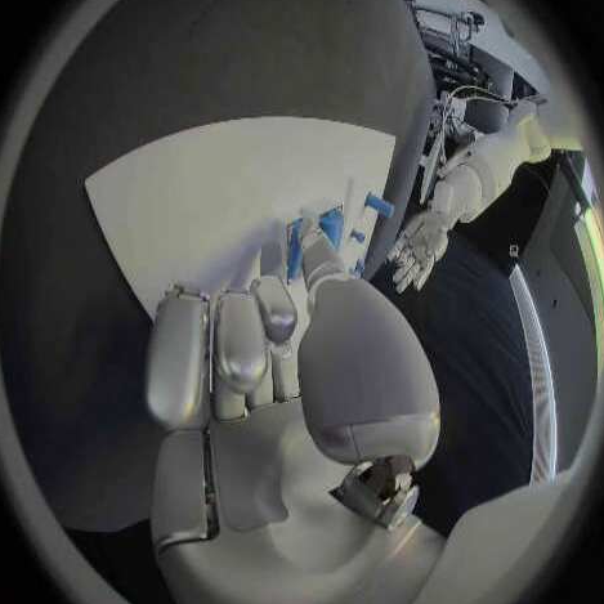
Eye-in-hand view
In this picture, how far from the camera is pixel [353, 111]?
14.5 centimetres

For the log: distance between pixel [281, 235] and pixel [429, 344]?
110.8 centimetres

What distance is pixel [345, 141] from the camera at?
15.9 centimetres

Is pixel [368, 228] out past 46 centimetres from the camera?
no

